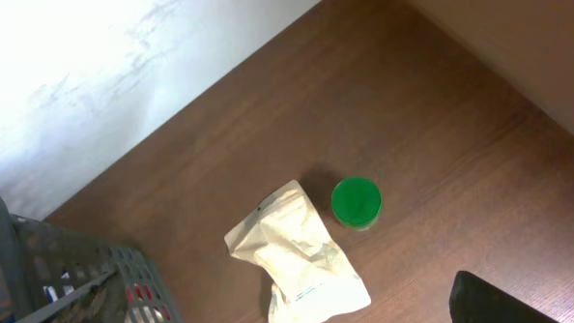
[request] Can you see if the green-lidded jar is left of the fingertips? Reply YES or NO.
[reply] NO.
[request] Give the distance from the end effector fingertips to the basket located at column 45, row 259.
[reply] I estimate 342 millimeters.
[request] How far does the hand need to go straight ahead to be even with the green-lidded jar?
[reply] Something like 294 millimeters.
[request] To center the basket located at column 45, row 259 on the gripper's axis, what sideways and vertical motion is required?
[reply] It's 254 millimeters to the left and 142 millimeters down.
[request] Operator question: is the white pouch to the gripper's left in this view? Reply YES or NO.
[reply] YES.
